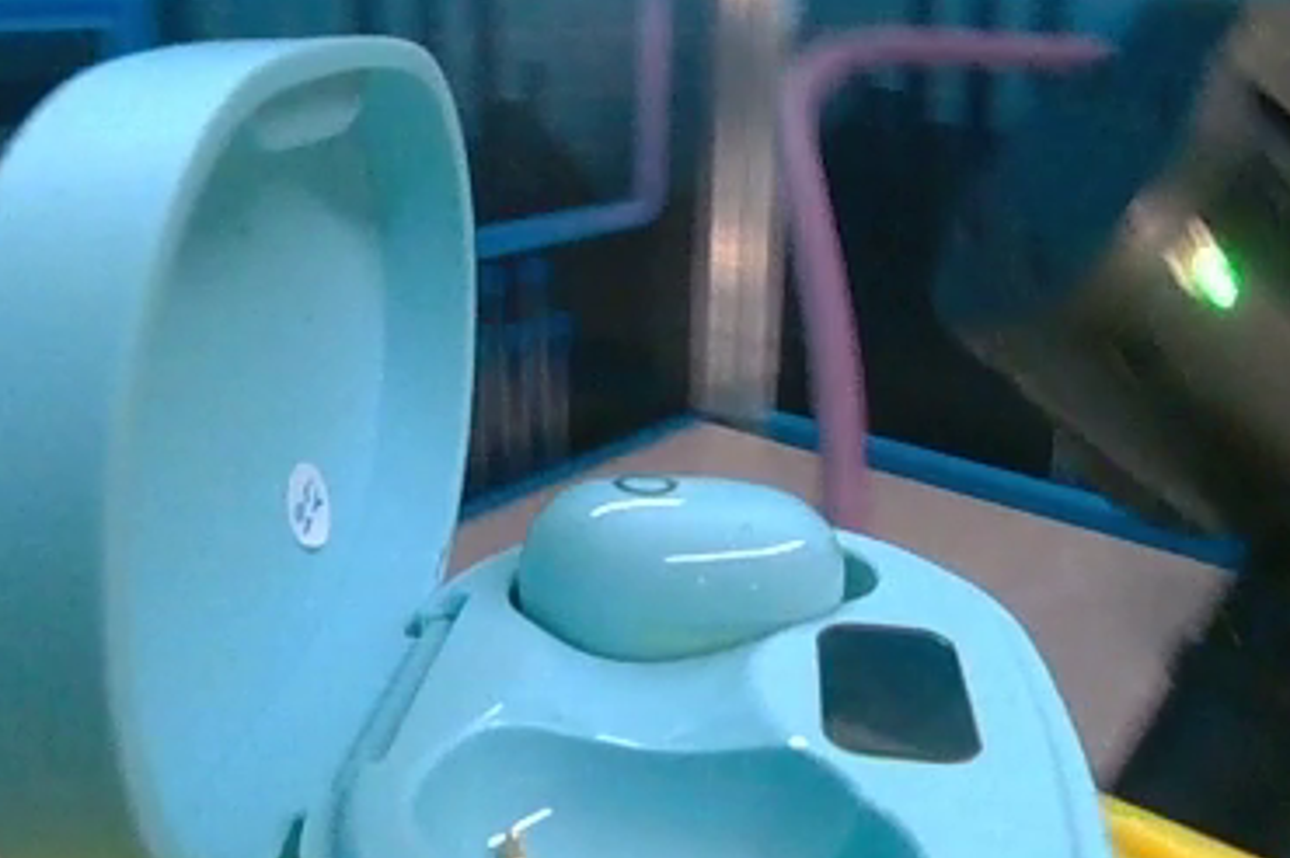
Looking from the camera, on which side of the case lid would you find the seated earbud at pixel (678,563), right or left? -> right
If the arm must grab whichever item is horizontally nearer the left edge of the image, which does it take, the seated earbud at pixel (678,563) or the case lid? -> the case lid
